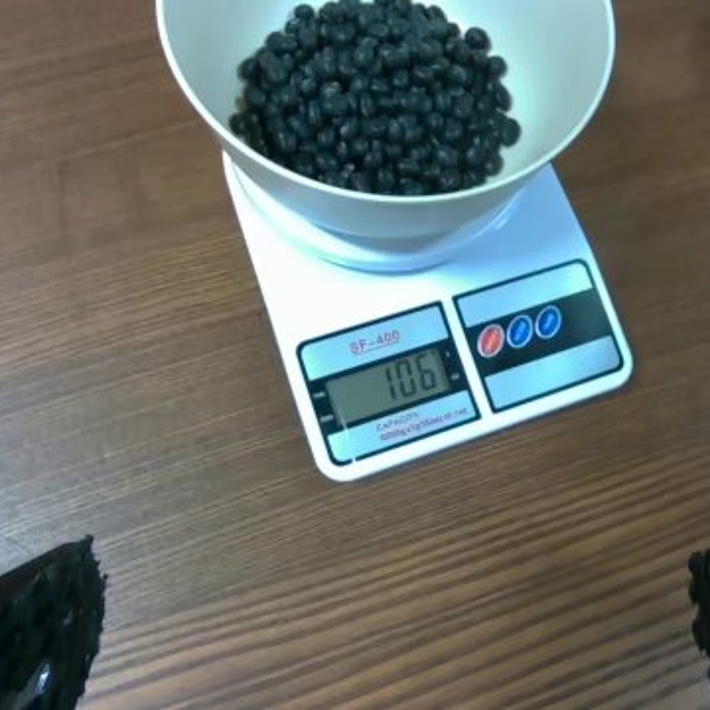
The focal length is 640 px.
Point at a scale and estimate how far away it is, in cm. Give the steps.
Position in the image: (448, 334)
Opposite edges: (273, 323), (576, 222)
Size in pixels = √((576 − 273)² + (323 − 222)²) = 319 px
Actual size ≈ 15.0 cm
Distance from the camera = focal length × actual size ÷ size in pixels = 640 × 15.0 ÷ 319 = 30.1 cm
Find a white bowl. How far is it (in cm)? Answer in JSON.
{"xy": [551, 32], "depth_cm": 27.7}
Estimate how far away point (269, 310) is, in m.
0.279
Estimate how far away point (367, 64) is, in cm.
26.9
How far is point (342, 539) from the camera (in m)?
0.276
